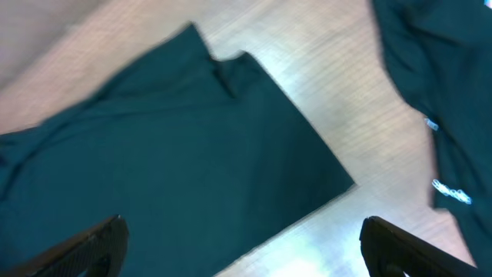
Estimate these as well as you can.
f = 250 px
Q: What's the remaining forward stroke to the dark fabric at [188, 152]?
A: 27.5 cm.
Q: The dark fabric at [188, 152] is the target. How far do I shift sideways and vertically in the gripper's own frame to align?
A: Left by 8.8 cm and down by 11.3 cm.
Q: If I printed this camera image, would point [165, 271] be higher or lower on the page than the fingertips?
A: Lower.
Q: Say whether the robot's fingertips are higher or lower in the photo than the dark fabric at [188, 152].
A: Lower.
